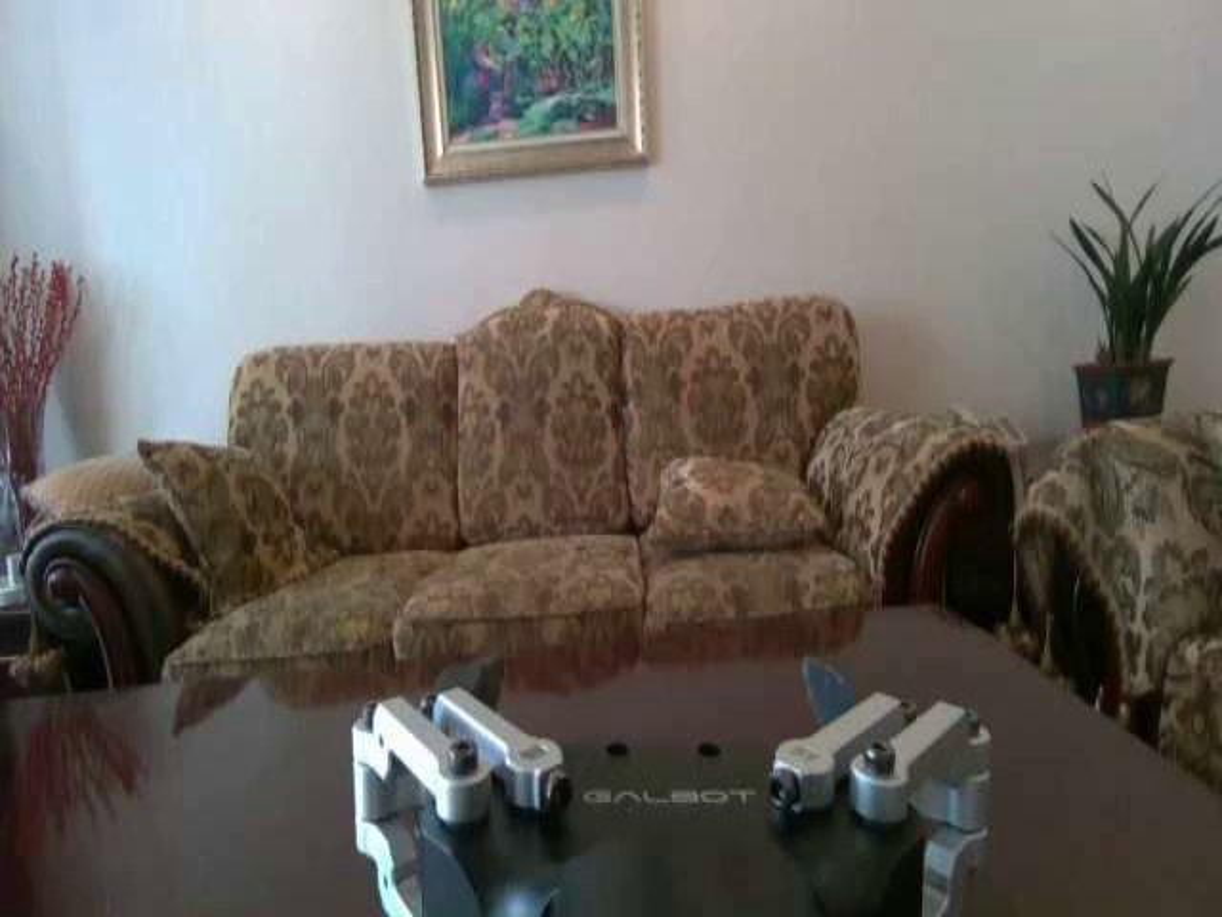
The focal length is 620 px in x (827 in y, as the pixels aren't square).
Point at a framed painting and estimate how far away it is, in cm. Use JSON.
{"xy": [533, 83], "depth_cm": 216.1}
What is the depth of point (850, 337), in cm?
192.6
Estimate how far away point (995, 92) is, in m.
2.142
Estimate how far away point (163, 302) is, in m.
2.244
